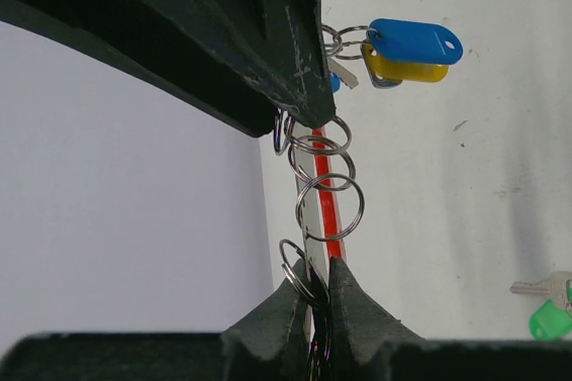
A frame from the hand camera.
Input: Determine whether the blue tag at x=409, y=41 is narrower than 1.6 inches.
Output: yep
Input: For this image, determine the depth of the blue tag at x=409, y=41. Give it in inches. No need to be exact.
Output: 6 inches
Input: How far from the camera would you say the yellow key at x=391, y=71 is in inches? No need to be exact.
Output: 7 inches
